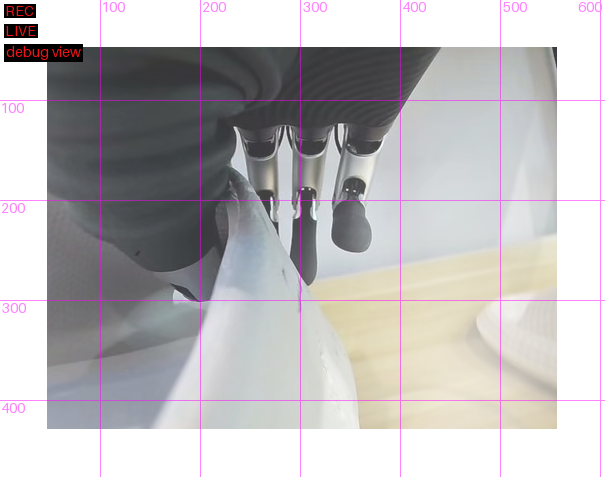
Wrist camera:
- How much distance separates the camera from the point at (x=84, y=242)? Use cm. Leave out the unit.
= 11.7
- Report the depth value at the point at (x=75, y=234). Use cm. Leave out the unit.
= 11.6
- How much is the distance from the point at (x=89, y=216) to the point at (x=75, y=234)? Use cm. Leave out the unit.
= 7.6
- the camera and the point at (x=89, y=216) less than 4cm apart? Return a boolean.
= false
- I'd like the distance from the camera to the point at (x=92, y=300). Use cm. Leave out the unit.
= 14.2
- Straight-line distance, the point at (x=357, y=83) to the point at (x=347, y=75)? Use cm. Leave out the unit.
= 0.4
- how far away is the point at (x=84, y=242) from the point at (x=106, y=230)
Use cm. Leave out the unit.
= 7.2
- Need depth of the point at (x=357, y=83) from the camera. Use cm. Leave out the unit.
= 6.5
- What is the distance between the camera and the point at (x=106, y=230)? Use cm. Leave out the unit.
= 6.5
